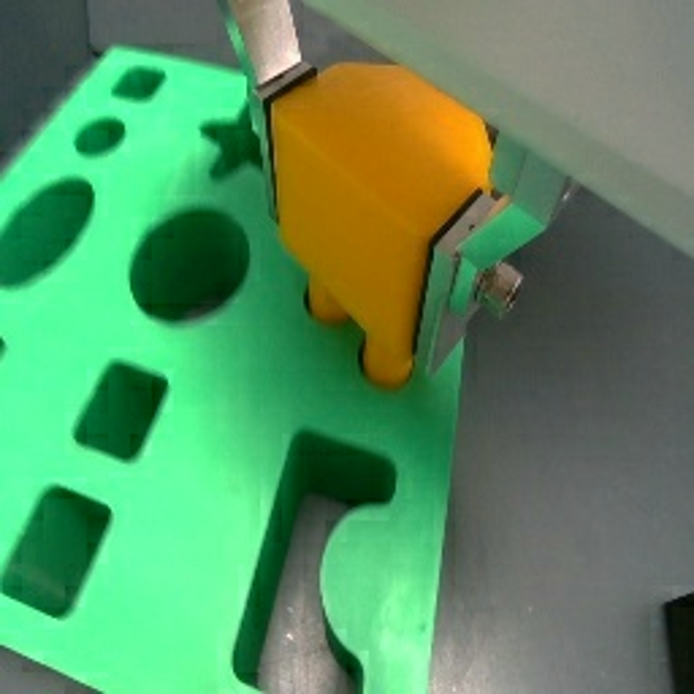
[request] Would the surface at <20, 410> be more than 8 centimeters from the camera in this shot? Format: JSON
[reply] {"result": true}
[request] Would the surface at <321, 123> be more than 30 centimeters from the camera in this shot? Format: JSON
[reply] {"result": false}
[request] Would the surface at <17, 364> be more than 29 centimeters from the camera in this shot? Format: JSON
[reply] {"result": false}
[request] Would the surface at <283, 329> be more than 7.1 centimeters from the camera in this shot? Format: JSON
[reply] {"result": true}
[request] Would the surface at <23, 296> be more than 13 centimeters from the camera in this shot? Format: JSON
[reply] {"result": true}
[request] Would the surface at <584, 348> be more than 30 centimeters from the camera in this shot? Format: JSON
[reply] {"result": false}
